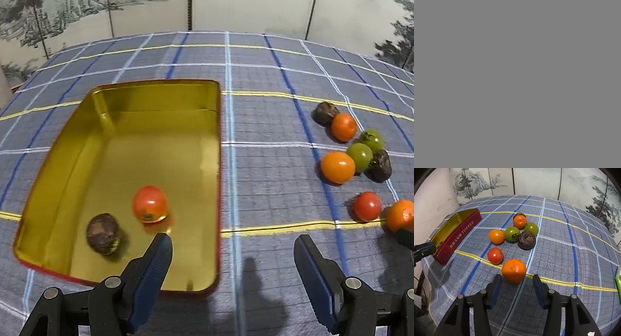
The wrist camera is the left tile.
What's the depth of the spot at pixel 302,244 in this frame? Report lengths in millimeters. 99 mm.
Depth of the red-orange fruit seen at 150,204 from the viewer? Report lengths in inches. 7.1 in.
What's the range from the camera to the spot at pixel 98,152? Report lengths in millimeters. 256 mm.
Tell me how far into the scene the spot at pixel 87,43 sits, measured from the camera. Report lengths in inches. 22.0 in.
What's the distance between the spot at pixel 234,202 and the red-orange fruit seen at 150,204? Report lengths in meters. 0.080 m.
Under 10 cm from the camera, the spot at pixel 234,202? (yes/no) No.
